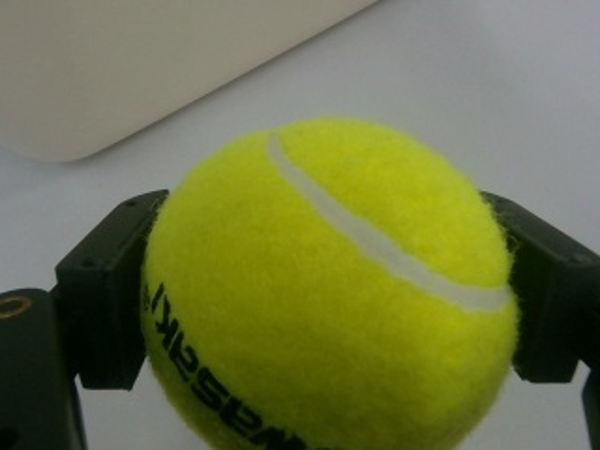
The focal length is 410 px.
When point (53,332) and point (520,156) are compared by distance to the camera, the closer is point (53,332).
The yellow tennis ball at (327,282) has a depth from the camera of 0.058m.
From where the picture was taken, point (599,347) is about 0.073m away.
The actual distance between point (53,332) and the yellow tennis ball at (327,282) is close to 0.044m.
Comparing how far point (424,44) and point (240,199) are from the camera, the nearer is point (240,199).
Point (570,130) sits 0.186m from the camera.
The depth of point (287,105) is 0.195m.
